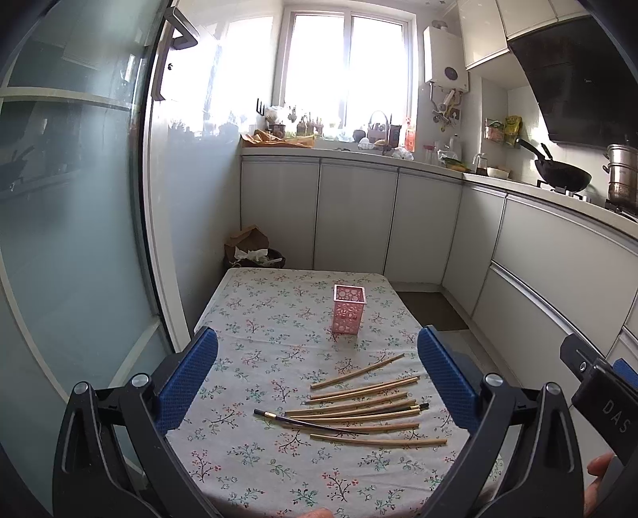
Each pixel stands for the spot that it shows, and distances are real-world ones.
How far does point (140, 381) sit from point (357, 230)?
4.119ft

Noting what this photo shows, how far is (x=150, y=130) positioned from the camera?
0.276m

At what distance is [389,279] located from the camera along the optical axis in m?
1.391

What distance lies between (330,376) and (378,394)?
106 mm

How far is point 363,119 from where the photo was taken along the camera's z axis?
1.621m

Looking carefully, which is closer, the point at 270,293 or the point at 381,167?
the point at 270,293

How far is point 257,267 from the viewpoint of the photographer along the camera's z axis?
98.7cm

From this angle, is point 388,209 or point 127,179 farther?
point 388,209

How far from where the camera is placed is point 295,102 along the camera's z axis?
157.6 centimetres

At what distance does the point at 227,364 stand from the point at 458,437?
481mm

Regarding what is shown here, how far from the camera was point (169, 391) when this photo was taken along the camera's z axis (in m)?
0.065

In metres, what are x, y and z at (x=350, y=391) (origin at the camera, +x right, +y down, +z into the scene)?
(0.061, 0.251, 0.425)

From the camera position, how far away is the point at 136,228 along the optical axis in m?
0.309

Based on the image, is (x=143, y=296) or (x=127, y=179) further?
(x=143, y=296)

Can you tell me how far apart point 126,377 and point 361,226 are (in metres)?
1.187

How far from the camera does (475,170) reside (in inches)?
51.40

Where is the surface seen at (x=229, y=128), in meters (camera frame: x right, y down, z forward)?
(-0.382, -0.568, 0.898)

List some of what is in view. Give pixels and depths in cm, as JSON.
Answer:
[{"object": "pink holder", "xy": [349, 309], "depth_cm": 57.1}, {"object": "table", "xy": [247, 458], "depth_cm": 27.3}]
